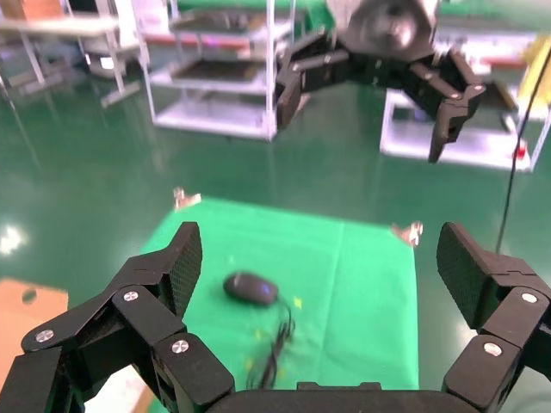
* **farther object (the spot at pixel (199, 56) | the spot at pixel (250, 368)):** the spot at pixel (199, 56)
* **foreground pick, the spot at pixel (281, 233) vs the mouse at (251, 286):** the mouse at (251, 286)
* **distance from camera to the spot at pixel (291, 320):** 62.7 centimetres
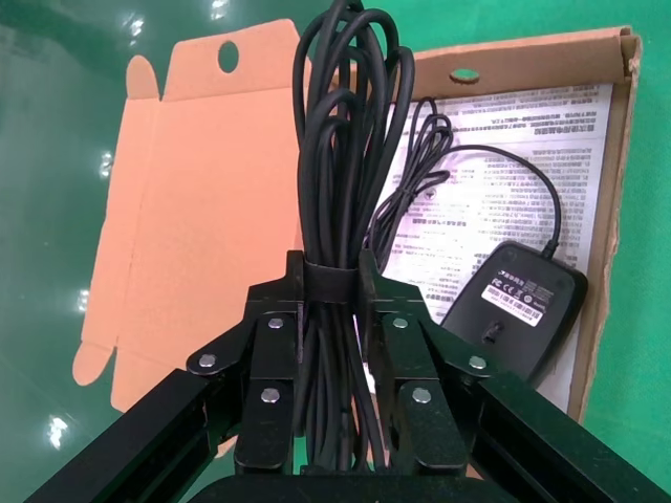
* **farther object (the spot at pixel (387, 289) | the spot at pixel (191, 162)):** the spot at pixel (191, 162)
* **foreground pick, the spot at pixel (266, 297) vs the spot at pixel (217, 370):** the spot at pixel (217, 370)
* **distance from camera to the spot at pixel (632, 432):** 23.3 centimetres
